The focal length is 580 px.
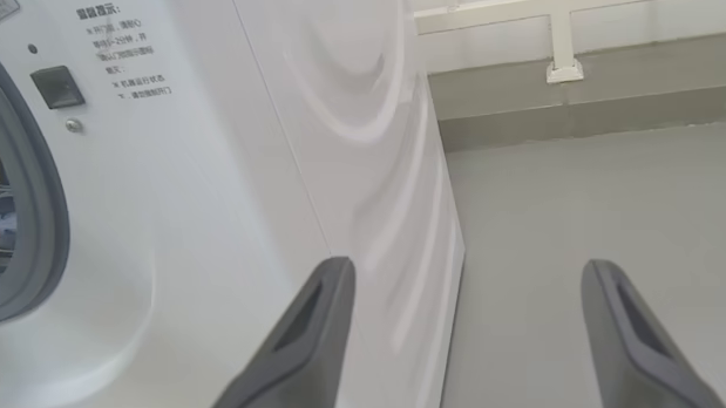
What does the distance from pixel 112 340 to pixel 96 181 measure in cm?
14.6

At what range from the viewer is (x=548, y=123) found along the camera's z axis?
1132 millimetres

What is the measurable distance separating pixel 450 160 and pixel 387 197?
0.689 meters

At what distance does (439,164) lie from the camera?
784 mm

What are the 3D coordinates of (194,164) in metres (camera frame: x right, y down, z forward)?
(-0.088, -0.021, 0.329)

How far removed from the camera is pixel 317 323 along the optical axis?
0.092 metres

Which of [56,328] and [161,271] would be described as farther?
[56,328]

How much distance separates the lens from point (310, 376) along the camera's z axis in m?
0.083

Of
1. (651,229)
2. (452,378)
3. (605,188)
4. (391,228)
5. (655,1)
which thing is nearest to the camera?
(391,228)

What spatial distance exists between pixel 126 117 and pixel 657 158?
0.939 m

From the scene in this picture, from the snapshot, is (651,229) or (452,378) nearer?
(452,378)

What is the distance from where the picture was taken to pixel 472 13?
1178 mm

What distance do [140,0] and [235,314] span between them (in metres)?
0.195

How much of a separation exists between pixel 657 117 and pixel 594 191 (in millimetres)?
249

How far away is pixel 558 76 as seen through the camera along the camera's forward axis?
1188 millimetres

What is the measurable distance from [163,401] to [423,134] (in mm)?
407

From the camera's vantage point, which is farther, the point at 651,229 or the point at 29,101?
the point at 651,229

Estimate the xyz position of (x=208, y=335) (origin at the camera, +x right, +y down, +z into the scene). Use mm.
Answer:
(-102, 90, 407)

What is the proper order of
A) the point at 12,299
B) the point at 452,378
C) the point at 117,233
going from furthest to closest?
the point at 452,378 > the point at 12,299 > the point at 117,233

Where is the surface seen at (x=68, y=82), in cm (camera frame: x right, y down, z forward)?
(-15.8, -6.6, 34.4)

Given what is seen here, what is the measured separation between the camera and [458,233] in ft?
2.802

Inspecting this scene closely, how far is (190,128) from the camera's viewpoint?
317 mm

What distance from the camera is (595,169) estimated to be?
1026mm
